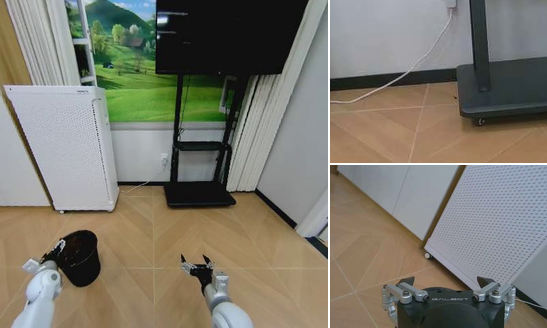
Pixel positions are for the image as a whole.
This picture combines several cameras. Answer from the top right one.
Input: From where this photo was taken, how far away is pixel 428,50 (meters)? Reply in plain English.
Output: It's roughly 1.38 meters from the lens.
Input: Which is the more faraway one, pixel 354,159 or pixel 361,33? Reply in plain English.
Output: Pixel 361,33 is deeper.
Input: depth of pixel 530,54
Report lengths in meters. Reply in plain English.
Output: That's 1.35 meters.
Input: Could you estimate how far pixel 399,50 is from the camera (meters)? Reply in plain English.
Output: Looks like 1.38 meters.
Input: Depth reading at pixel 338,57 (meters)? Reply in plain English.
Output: 1.42 meters, roughly.
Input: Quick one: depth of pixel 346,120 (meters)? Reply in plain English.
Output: That's 1.17 meters.
